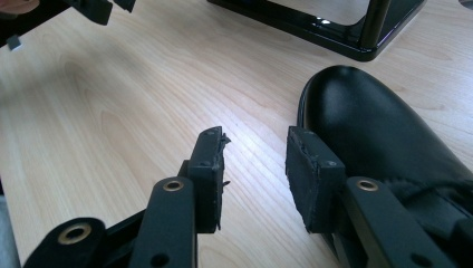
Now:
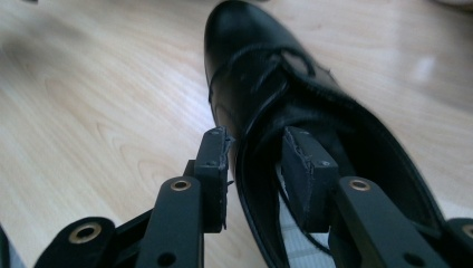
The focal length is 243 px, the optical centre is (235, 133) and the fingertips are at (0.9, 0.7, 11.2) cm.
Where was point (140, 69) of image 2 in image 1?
[209, 121]
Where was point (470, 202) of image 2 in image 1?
out of view
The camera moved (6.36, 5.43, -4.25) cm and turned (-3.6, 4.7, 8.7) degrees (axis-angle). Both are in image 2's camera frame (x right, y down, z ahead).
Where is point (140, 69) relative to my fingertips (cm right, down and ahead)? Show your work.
Match in image 1: (209, 121)
Lens distortion: small
Without the rotation = (209, 121) rotated by (3.6, -4.7, -8.7) degrees = (186, 111)
Shift in x = 186 - 140 = 46 px
Pixels from centre = 186 - 235 = -49 px
Depth = (focal length · move right - pixels from centre · move ahead) / shift = (243 · 6.36 - (-49) · (-4.25)) / 46 = (1545.48 - 208.25) / 46 = 1337.23 / 46 = 29.1 cm
Right of the camera = (x - centre x) · depth / focal length = (140 - 235) · 29.1 / 243 = -11.4 cm
Down from the camera = (y - centre y) · depth / focal length = (69 - 133) · 29.1 / 243 = -7.7 cm
Offset = (right, down, depth) - fingertips = (-11.4, -7.7, 29.1) - (0.9, 0.7, 11.2) = (-12.3, -8.4, 17.9) cm
Would the fingertips close on that exact spot? no
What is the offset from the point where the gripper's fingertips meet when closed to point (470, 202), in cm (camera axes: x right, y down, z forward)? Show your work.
Match in image 1: out of view, so can't triangulate
Depth by eye ≈ 16.4 cm
Right of the camera = (x - centre x) · depth / focal length = (470 - 235) · 16.4 / 243 = 15.9 cm
Down from the camera = (y - centre y) · depth / focal length = (202 - 133) · 16.4 / 243 = 4.7 cm
Offset = (right, down, depth) - fingertips = (15.9, 4.7, 16.4) - (0.9, 0.7, 11.2) = (15.0, 4.0, 5.2) cm
Would the fingertips close on that exact spot? no
